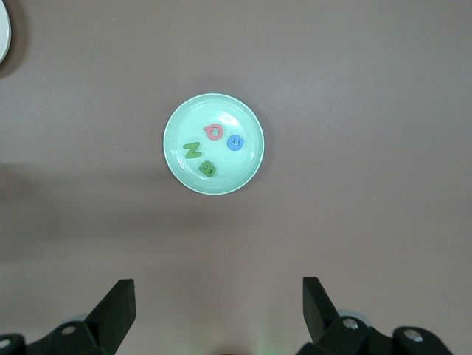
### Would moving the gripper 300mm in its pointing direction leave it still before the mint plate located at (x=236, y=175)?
yes

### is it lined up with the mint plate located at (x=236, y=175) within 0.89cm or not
no

